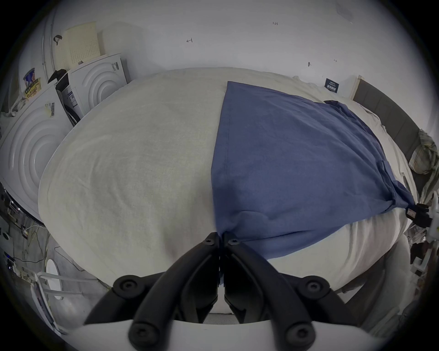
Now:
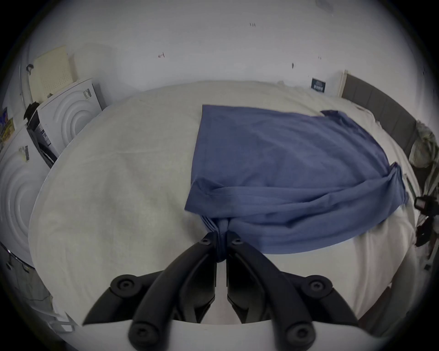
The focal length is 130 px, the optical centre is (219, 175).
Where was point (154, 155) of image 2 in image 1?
[190, 104]
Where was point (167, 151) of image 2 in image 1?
[201, 103]
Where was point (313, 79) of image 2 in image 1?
[327, 79]
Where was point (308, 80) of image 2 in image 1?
[322, 79]
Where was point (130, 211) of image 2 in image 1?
[171, 130]
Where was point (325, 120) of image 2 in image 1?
[325, 107]
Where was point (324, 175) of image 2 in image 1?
[314, 130]
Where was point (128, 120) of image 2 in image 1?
[162, 87]
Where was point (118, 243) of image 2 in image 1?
[157, 147]
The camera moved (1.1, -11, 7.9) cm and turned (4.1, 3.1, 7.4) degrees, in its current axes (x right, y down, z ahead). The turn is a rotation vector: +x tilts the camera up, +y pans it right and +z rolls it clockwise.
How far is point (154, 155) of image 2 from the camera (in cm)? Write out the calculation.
Same point in image 1: (190, 104)
Lens distortion: too large to triangulate
Estimated depth ≈ 22.1 cm
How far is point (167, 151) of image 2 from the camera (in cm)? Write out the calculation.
Same point in image 1: (201, 103)
Lens distortion: too large to triangulate
Estimated depth ≈ 22.6 cm
